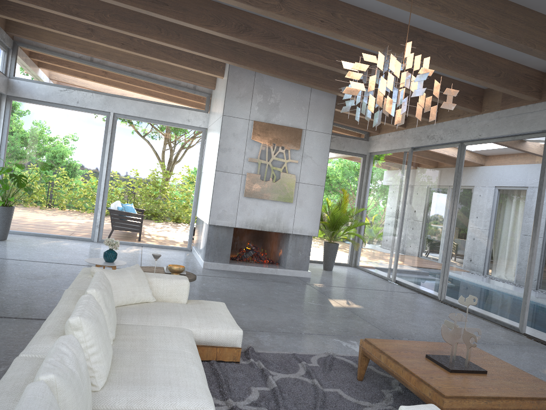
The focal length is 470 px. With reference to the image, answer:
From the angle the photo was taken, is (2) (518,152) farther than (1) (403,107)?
Yes

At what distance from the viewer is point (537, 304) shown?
9566 mm

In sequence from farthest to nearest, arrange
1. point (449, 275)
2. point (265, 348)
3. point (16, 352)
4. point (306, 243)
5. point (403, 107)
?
point (306, 243)
point (449, 275)
point (265, 348)
point (16, 352)
point (403, 107)

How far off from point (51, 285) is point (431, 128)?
22.4 feet

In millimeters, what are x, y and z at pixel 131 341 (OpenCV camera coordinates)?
(-920, 889, 3085)

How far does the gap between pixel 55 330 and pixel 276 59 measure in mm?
6234

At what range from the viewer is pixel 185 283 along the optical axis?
4413mm

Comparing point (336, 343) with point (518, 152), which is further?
point (518, 152)

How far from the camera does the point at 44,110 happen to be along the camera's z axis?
942 cm

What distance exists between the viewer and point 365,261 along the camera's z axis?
1079 centimetres

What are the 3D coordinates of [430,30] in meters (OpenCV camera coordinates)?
(1.93, -2.14, 5.82)

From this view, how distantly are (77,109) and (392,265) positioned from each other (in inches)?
281

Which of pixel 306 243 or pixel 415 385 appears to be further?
pixel 306 243

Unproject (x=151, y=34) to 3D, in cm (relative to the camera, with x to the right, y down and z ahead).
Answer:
(-186, -260, 725)

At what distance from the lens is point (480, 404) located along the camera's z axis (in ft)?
9.23

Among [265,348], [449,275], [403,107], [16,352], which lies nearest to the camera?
[403,107]

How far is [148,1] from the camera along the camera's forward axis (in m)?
6.09

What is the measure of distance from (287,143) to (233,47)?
6.25 ft

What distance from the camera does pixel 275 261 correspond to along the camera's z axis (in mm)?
9417

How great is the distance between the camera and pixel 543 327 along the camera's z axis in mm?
7294

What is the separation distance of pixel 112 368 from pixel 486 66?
5.70m

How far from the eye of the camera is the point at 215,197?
8.24 metres

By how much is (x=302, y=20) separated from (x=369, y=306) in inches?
157
